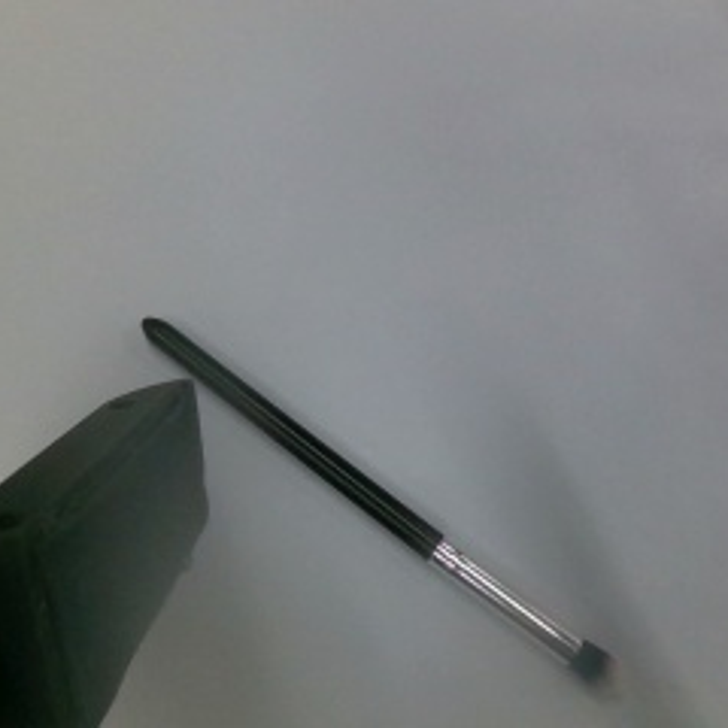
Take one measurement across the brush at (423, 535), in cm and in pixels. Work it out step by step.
Actual size ≈ 15.1 cm
Opposite edges: (143, 321), (603, 672)
Apparent size = √((603 − 143)² + (672 − 321)²) = 579 px
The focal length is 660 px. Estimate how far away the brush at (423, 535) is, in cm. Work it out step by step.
Depth = focal length × actual size ÷ apparent size = 660 × 15.1 ÷ 579 = 17.2 cm
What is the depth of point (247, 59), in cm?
21.6
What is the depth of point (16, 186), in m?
0.20
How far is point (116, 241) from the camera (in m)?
0.20
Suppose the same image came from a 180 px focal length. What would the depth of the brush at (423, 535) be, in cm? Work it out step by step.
Depth = focal length × actual size ÷ apparent size = 180 × 15.1 ÷ 579 = 4.7 cm
